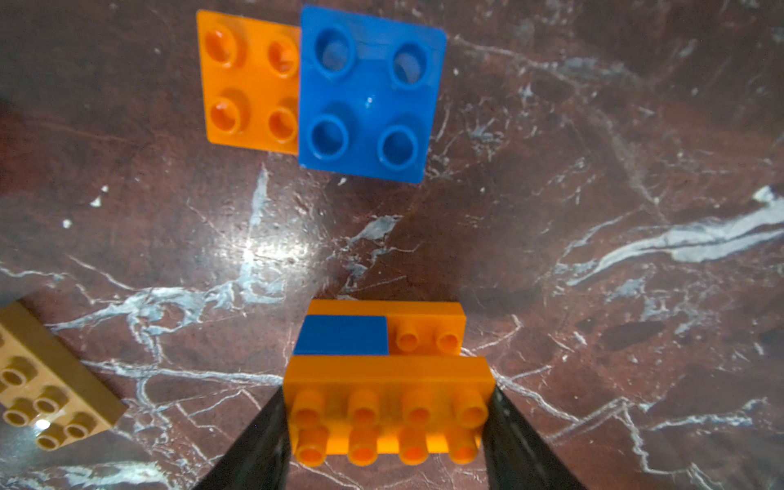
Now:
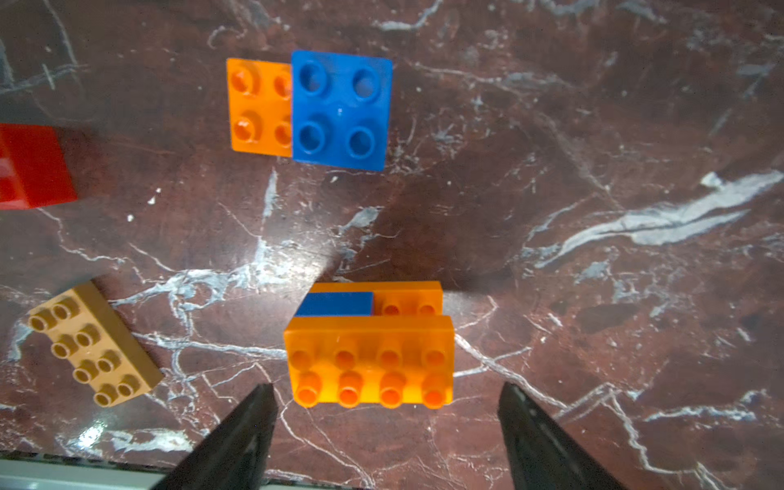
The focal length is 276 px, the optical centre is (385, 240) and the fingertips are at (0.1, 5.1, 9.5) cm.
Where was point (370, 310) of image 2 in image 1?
[387, 346]
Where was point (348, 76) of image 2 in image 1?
[385, 52]
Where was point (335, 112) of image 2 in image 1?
[363, 103]
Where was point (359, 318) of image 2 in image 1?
[375, 358]
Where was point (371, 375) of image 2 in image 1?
[390, 426]
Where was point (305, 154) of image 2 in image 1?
[318, 159]
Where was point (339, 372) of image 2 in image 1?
[353, 426]
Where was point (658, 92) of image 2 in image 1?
[731, 92]
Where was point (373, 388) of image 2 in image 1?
[391, 437]
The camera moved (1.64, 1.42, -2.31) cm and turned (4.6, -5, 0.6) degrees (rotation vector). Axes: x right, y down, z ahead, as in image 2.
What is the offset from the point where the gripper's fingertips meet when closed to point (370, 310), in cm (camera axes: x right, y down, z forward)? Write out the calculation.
Match in image 1: (387, 346)
Lens distortion: small
Without the rotation = (387, 346) rotated by (-4.6, 5, -0.6) degrees = (413, 373)
Shift in y = 373 − 310 = 63 px
Pixels from centre = 373 − 240 = 133 px
Depth = (focal length × move down − pixels from centre × move ahead) / shift = (276 × 1.42 − 133 × (-2.31)) / 63 = (391.92 − (-307.23)) / 63 = 699.15 / 63 = 11.1 cm
Right of the camera ≈ -0.6 cm
Down from the camera ≈ 2.6 cm
From the fingertips = (right, down, depth) − fingertips = (-0.6, 2.6, 11.1) − (0.1, 5.1, 9.5) = (-0.7, -2.5, 1.6) cm
Between the fingers? no
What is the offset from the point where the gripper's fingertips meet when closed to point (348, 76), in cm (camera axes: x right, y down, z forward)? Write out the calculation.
Match in image 1: (385, 52)
Lens distortion: small
Without the rotation = (385, 52) rotated by (-4.6, 5, -0.6) degrees = (407, 82)
Shift in x = 407 − 348 = 59 px
Pixels from centre = 407 − 385 = 22 px
Depth = (focal length × move right − pixels from centre × move ahead) / shift = (276 × 1.64 − 22 × (-2.31)) / 59 = (452.64 − (-50.82)) / 59 = 503.46 / 59 = 8.5 cm
Right of the camera ≈ -1.1 cm
Down from the camera ≈ -4.7 cm
From the fingertips = (right, down, depth) − fingertips = (-1.1, -4.7, 8.5) − (0.1, 5.1, 9.5) = (-1.2, -9.8, -1.0) cm
Between the fingers? no
